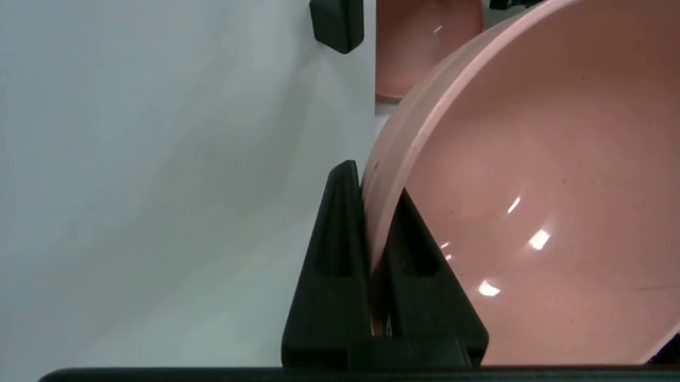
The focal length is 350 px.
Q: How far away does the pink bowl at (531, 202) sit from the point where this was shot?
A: 16.7 centimetres
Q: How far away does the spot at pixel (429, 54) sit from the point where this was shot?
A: 38.4 centimetres
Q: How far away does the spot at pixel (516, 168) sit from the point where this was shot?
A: 16.1 centimetres
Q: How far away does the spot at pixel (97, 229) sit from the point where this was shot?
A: 12.8 centimetres
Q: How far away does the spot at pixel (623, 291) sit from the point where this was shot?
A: 15.7 centimetres
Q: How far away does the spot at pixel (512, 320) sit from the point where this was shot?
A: 16.3 centimetres
